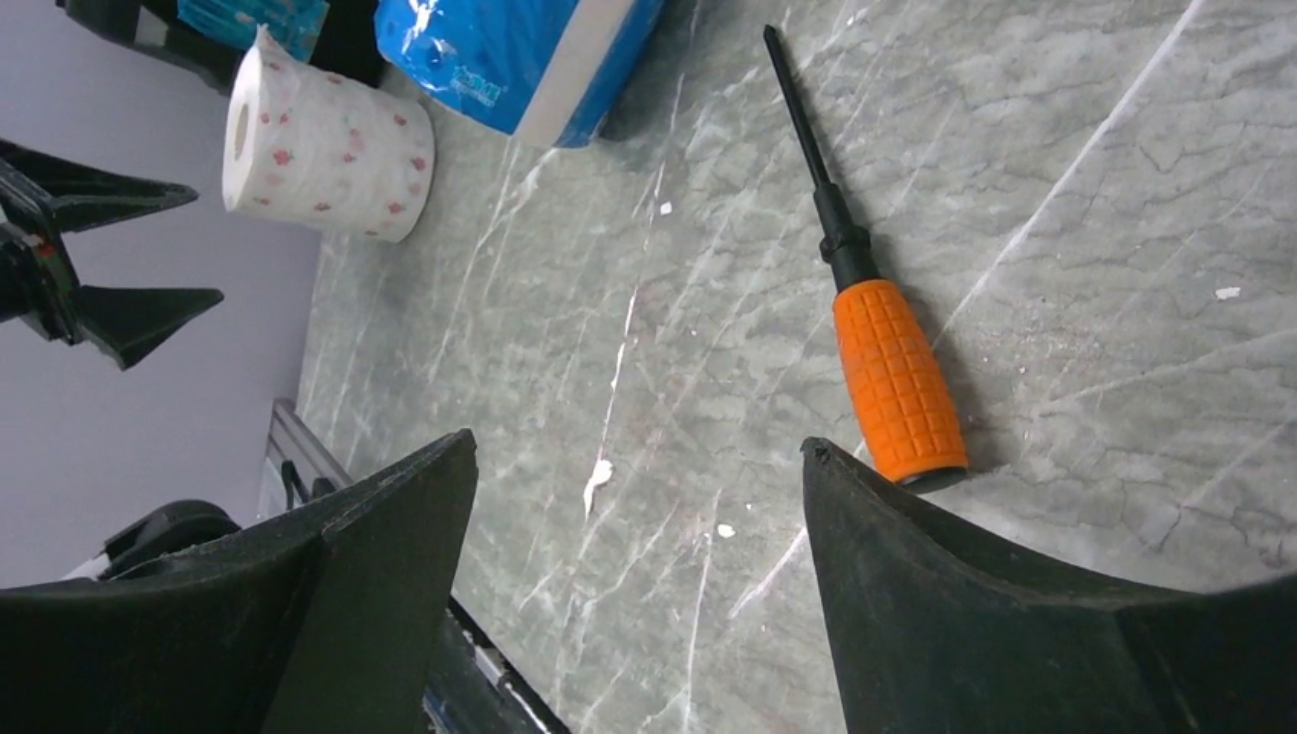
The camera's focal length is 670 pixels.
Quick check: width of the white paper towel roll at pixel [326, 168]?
0.139 meters
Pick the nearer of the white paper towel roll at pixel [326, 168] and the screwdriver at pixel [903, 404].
The screwdriver
